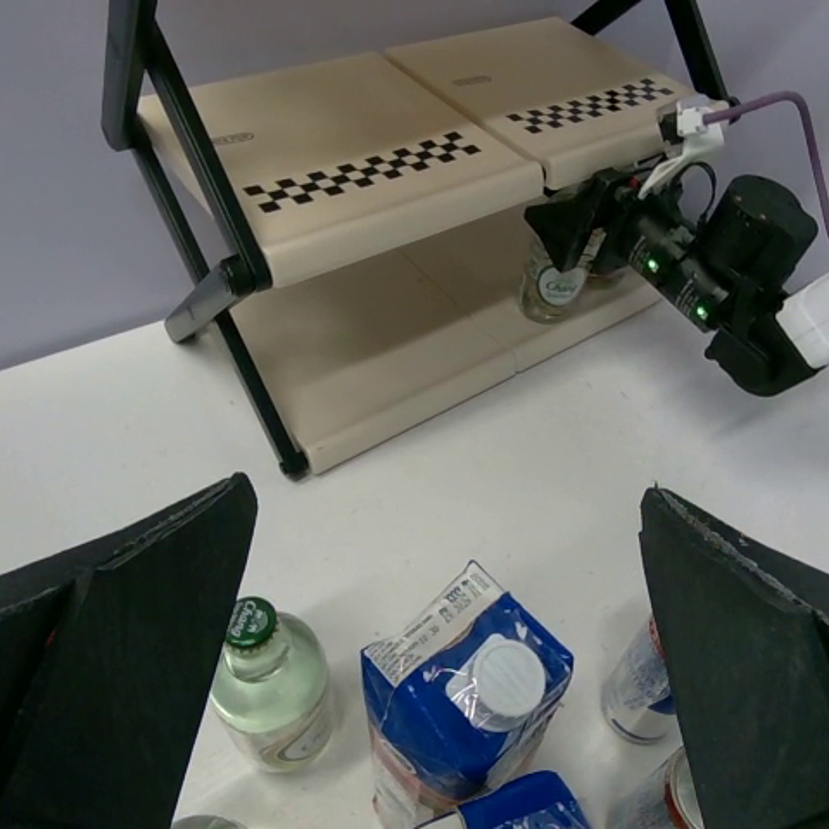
| TCP to the bottle at pixel (x=270, y=695) along tool axis | 28 millimetres |
| TCP to the cap at pixel (x=254, y=620) along tool axis | 50 millimetres |
| required lateral move for the bottle at pixel (x=270, y=695) | left |
| the cap at pixel (x=254, y=620) side relative to gripper (left/right) | left |
